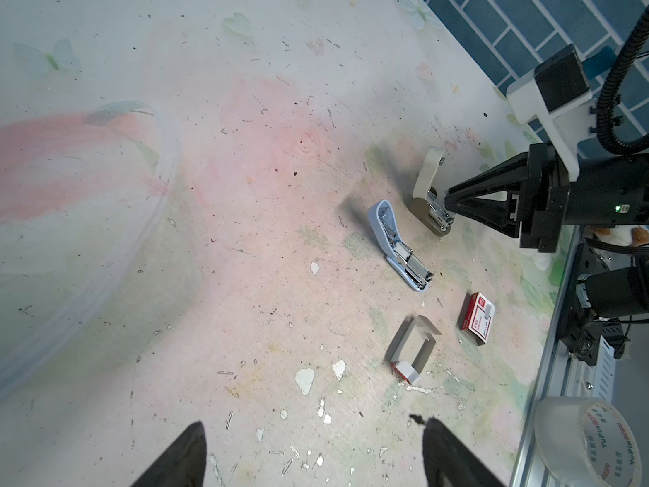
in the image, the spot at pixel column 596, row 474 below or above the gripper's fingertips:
Below.
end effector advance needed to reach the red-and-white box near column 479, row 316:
21.2 centimeters.
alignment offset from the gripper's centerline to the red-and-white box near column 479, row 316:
20.2 centimeters right, 10.9 centimeters down.
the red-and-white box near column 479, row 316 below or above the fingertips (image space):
Above.
